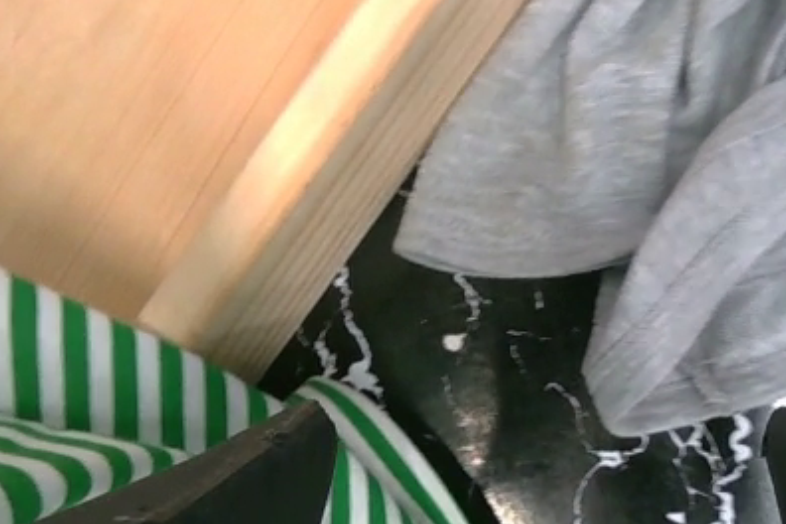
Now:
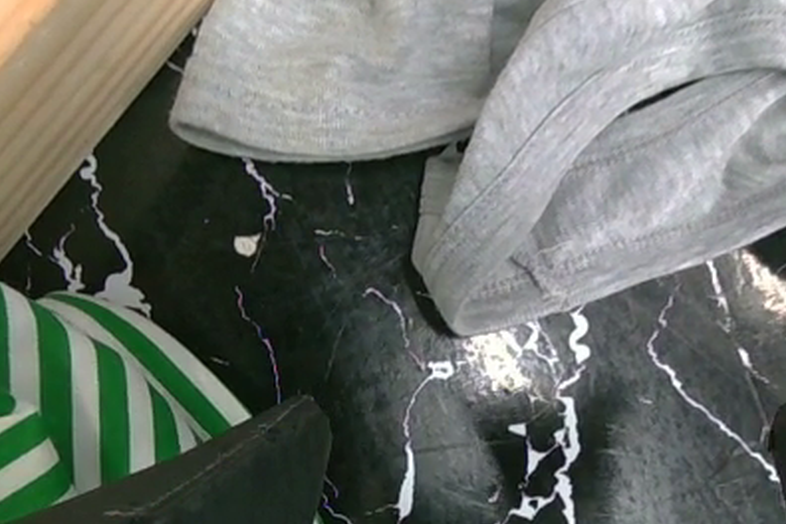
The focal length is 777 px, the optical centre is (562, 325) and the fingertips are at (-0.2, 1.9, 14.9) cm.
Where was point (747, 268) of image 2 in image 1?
out of view
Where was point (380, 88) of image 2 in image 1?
[563, 211]
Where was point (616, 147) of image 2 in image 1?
[783, 262]
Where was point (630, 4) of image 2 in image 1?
out of view
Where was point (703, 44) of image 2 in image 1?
out of view
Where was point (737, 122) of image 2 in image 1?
out of view
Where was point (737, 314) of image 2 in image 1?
out of view
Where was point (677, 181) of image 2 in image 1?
out of view
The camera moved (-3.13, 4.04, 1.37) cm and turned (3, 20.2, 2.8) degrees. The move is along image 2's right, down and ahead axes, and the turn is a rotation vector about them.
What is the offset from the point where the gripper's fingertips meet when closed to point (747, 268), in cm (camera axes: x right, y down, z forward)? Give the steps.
Same point in image 1: out of view, so can't triangulate
Estimated depth ≈ 22.4 cm
Right of the camera = (x − centre x) × depth ÷ focal length = (747 − 562) × 22.4 ÷ 777 = 5.3 cm
Down from the camera = (y − centre y) × depth ÷ focal length = (268 − 325) × 22.4 ÷ 777 = -1.6 cm
From the fingertips = (right, down, depth) − fingertips = (5.3, -1.6, 22.4) − (-0.2, 1.9, 14.9) = (5.5, -3.5, 7.5) cm
If I closed now, would that point be between the fingertips? no
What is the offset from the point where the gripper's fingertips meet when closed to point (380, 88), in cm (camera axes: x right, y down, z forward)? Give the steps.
Same point in image 1: (563, 211)
Lens distortion: small
Without the rotation = (563, 211) rotated by (-3, -20.2, -2.8) degrees = (273, 254)
Parallax in y = 254 − 88 = 166 px
Pixels from centre = 254 − 325 = -71 px
Depth = (focal length × move down − pixels from centre × move ahead) ÷ parallax = (777 × 4.04 − (-71) × 1.37) ÷ 166 = (3139.08 − (-97.27)) ÷ 166 = 3236.35 ÷ 166 = 19.5 cm
Right of the camera = (x − centre x) × depth ÷ focal length = (380 − 562) × 19.5 ÷ 777 = -4.6 cm
Down from the camera = (y − centre y) × depth ÷ focal length = (88 − 325) × 19.5 ÷ 777 = -5.9 cm
From the fingertips = (right, down, depth) − fingertips = (-4.6, -5.9, 19.5) − (-0.2, 1.9, 14.9) = (-4.4, -7.8, 4.6) cm
If I closed now, would that point be between the fingertips? no
